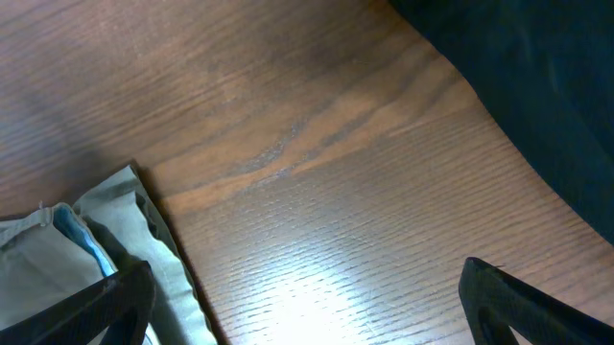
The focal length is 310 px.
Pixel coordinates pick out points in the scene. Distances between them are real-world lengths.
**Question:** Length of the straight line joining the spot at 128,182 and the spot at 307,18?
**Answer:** That's roughly 188 mm.

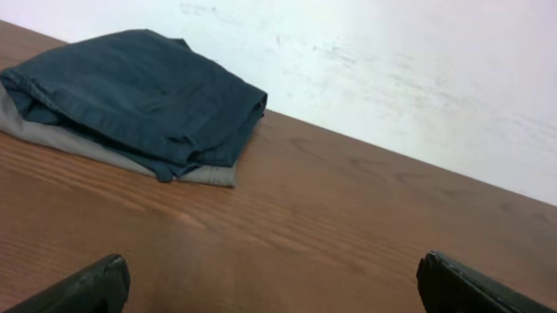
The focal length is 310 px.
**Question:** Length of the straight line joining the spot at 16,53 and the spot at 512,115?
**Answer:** That's roughly 874 mm.

